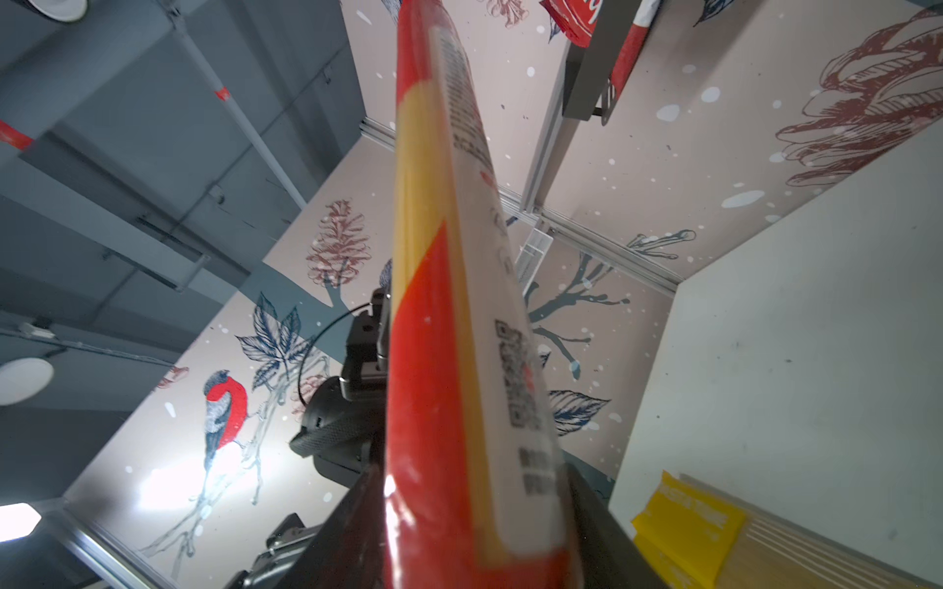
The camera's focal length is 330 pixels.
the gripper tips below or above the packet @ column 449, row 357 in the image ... below
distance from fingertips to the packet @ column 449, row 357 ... 4.1 cm
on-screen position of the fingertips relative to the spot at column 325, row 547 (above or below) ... above
